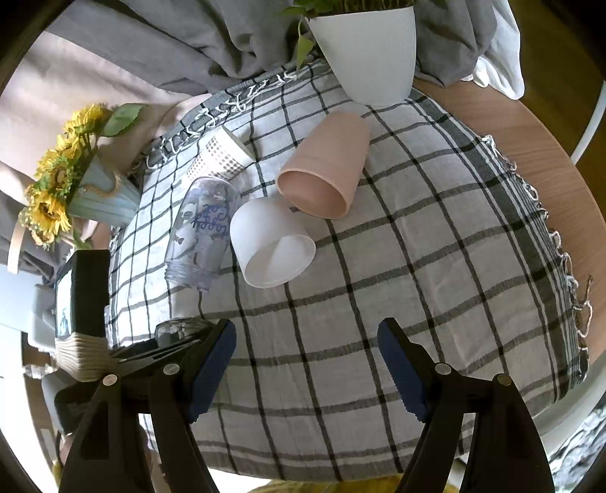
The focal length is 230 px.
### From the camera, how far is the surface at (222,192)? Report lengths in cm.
24.6 cm.

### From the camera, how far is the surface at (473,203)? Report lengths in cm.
18.6 cm.

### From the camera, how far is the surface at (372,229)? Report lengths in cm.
21.7 cm.

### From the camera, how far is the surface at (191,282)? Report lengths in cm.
22.4 cm.

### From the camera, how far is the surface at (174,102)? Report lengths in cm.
38.4 cm.

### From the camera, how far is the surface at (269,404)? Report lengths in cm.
19.2 cm.

